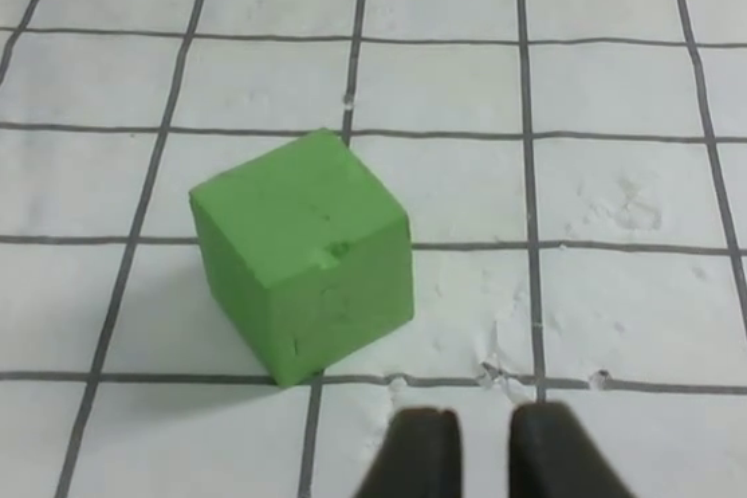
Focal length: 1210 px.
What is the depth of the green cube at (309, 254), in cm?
26.6
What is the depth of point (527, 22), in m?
0.35
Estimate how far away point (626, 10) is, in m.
0.36
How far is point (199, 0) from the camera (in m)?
0.36
